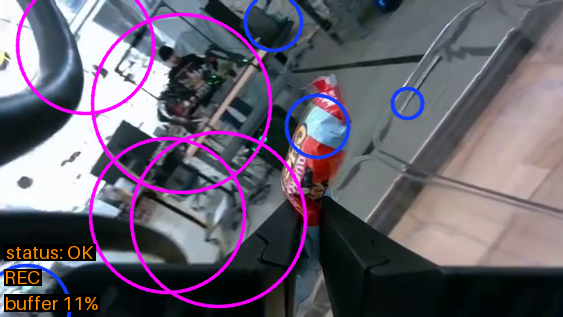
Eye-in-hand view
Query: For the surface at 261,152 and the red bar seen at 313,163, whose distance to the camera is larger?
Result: The surface at 261,152
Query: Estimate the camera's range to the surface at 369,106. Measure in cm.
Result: Approx. 221 cm
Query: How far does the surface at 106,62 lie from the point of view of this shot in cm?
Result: Approx. 317 cm
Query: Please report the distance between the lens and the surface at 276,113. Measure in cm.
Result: Approx. 273 cm
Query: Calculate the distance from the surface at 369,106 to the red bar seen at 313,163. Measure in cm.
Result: Approx. 226 cm
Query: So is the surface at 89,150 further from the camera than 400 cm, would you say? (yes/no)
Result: No
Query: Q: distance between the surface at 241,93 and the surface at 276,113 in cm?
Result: Approx. 49 cm
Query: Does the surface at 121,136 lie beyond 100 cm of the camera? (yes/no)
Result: Yes
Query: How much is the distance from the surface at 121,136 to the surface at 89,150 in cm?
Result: Approx. 55 cm
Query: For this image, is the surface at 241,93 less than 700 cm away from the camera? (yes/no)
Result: Yes
